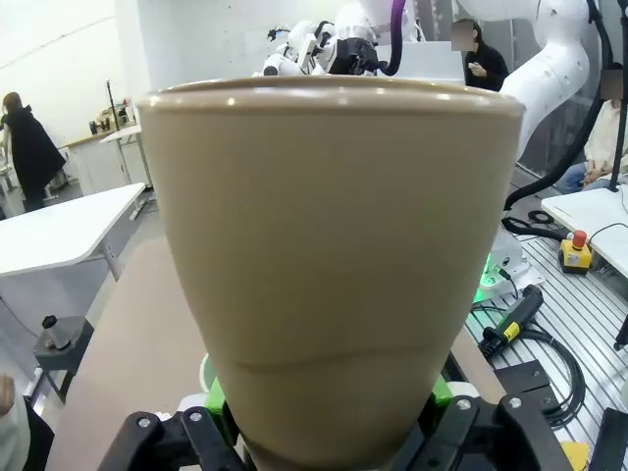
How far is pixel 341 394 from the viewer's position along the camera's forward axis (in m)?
0.078

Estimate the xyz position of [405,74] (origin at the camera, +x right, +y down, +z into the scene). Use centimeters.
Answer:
(60.3, -104.5, 205.9)

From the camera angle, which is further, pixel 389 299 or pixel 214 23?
pixel 214 23

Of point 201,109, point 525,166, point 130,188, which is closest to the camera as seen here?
point 201,109

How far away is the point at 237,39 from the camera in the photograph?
14.217 feet

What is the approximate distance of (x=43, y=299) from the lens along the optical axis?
223.5 cm

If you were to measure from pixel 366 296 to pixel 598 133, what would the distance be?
267.3 centimetres

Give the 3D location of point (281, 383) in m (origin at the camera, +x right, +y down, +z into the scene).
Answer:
(-0.007, 0.033, 0.077)

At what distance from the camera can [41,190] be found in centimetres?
292.6

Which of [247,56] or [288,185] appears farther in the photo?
[247,56]

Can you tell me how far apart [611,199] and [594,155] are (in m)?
1.372

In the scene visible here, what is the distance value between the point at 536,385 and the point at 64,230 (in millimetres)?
1356

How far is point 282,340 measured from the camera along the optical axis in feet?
0.228

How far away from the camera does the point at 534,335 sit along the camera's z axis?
23.05 inches

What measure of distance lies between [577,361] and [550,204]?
570 millimetres

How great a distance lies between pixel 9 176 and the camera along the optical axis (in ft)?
12.819

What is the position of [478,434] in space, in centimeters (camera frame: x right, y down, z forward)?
(5.0, 5.8, 8.6)

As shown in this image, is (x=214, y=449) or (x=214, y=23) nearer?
(x=214, y=449)

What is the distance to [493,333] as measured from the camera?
1.869 ft

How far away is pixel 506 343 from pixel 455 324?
0.607m

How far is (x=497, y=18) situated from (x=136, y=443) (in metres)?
0.849

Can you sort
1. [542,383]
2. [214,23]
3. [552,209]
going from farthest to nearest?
[214,23], [552,209], [542,383]

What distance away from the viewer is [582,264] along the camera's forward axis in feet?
2.304
